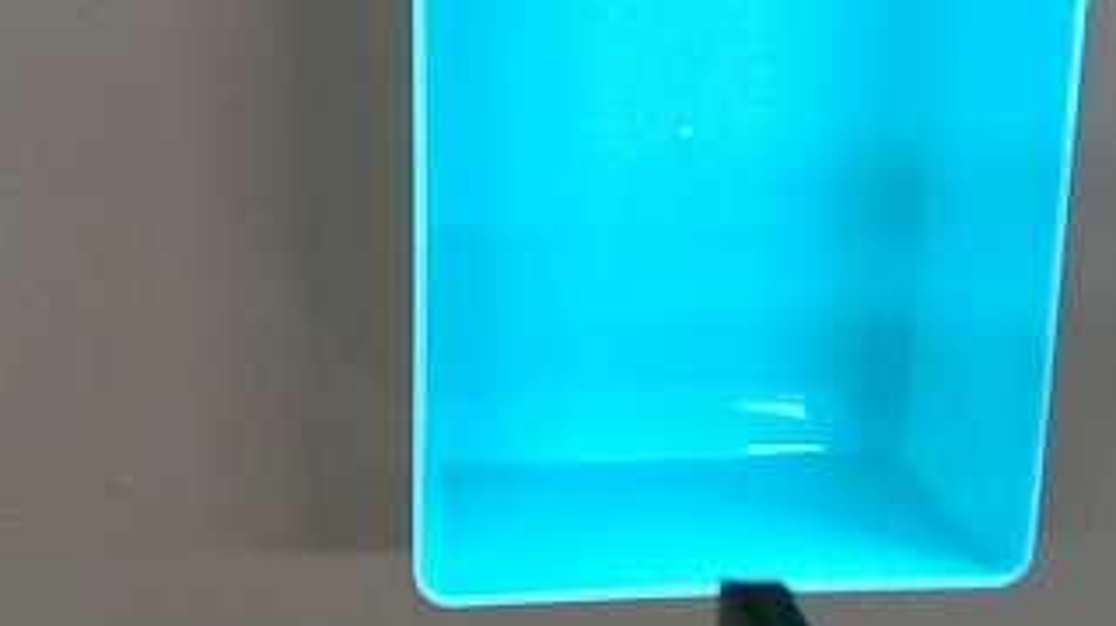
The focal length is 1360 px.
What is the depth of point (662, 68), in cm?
58.4
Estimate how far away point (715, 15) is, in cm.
58.1
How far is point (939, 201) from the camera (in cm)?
58.5
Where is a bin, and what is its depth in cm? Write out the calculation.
Position in the image: (1023, 148)
Edge pixels: (414, 169), (1072, 169)
Size in the image = 1072 - 414 = 658 px
Actual size ≈ 25.8 cm
Depth = focal length × actual size / size in the image = 1360 × 25.8 / 658 = 53.3 cm
